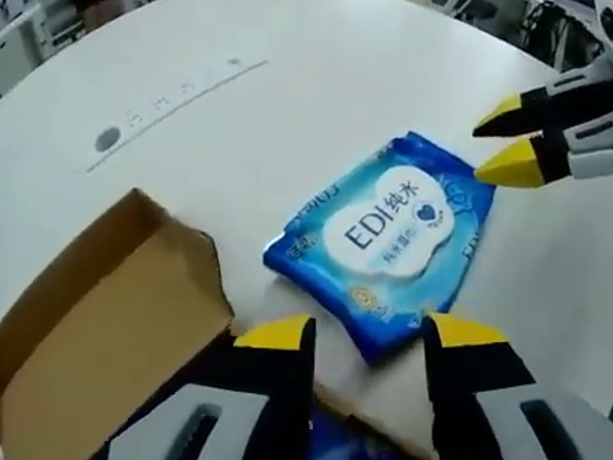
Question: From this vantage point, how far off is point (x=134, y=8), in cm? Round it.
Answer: Looks like 175 centimeters.

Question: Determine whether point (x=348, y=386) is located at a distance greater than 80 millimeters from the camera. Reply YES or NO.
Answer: YES

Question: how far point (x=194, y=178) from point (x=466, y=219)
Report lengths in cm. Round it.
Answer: The distance is about 25 centimeters.

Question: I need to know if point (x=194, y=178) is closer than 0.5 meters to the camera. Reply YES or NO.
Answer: YES

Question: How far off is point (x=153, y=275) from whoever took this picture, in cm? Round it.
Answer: It's roughly 21 centimeters from the lens.

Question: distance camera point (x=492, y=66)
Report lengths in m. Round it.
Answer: Depth: 0.39 meters.

